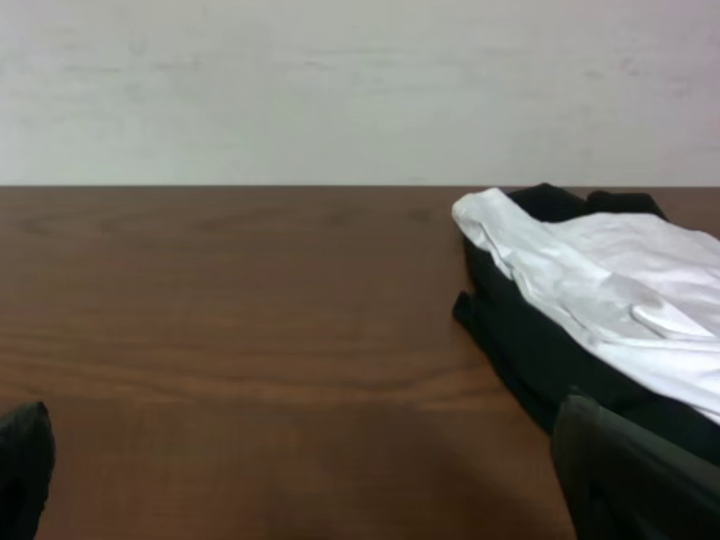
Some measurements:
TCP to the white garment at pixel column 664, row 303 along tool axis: 0.23 metres
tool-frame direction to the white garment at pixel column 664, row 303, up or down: down
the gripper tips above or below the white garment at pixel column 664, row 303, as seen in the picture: below
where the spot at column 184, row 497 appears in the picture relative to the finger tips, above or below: below
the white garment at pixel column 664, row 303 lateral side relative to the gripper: right
